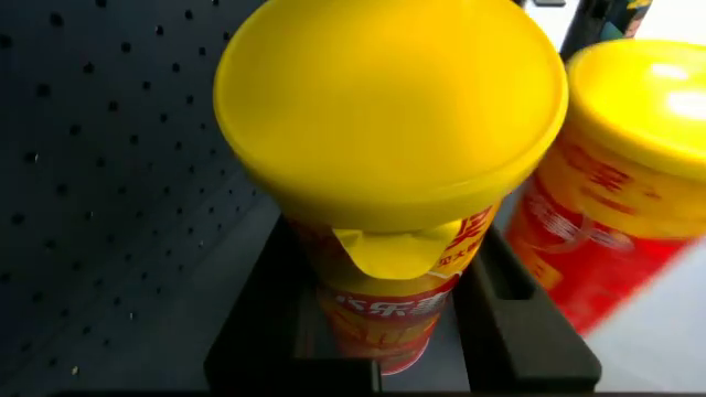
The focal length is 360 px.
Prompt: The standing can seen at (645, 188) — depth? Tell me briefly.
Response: Depth: 11.0 centimeters.

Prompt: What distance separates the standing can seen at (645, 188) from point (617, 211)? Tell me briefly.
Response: Approximately 1.3 centimeters.

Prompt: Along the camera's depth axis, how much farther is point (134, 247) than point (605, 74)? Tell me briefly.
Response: 16.3 centimeters more distance.

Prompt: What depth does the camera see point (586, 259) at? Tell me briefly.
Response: About 14.2 centimeters from the camera.

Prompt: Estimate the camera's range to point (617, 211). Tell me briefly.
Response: Depth: 12.1 centimeters.

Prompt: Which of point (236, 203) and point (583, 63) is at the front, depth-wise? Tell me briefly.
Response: Point (583, 63).

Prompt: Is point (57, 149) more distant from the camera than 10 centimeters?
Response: yes

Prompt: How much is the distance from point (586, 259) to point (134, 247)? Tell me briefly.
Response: approx 29.7 centimeters

